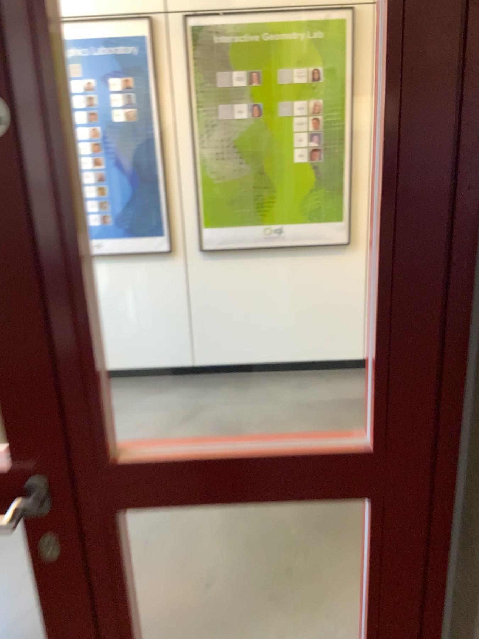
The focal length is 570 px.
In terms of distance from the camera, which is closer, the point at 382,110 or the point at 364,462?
the point at 382,110

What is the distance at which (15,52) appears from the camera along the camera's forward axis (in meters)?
0.70

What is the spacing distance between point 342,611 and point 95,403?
1500 millimetres

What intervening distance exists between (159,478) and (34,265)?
0.37m

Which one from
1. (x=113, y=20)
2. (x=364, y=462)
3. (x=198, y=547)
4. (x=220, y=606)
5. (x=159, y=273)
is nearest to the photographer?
(x=364, y=462)

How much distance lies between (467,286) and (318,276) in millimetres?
2775

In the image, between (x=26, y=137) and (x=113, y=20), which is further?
(x=113, y=20)

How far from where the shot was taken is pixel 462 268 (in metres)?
0.78

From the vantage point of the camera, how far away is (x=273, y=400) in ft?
11.3

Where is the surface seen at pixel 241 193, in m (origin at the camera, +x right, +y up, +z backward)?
(0.01, 0.74, -3.35)

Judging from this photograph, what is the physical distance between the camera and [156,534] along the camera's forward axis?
2.35 m

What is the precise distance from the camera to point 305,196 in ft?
11.0

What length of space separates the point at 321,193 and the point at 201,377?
1.38 meters

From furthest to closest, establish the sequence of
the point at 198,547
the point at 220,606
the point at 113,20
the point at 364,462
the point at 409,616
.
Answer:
the point at 113,20 > the point at 198,547 > the point at 220,606 > the point at 409,616 > the point at 364,462

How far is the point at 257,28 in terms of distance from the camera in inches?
121

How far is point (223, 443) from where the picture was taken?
36.1 inches

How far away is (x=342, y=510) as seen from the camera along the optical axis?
2.47 m

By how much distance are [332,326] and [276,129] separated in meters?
1.27

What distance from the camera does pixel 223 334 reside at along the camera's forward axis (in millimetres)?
3691

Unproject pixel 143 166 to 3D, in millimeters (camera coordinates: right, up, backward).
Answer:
(-563, 891, -3348)

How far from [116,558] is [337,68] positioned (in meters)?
2.89

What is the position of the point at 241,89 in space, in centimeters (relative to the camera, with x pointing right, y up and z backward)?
(1, 128, -318)

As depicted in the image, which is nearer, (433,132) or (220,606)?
(433,132)
